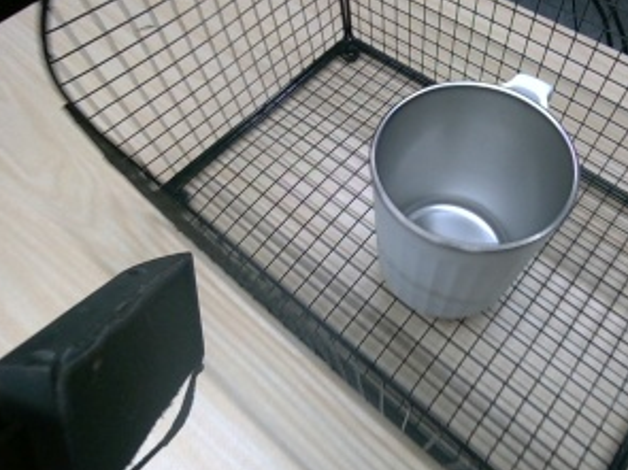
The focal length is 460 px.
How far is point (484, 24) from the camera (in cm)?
39.1
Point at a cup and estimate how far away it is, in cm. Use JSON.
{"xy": [475, 171], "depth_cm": 27.5}
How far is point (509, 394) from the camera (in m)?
0.255
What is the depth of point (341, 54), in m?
0.381
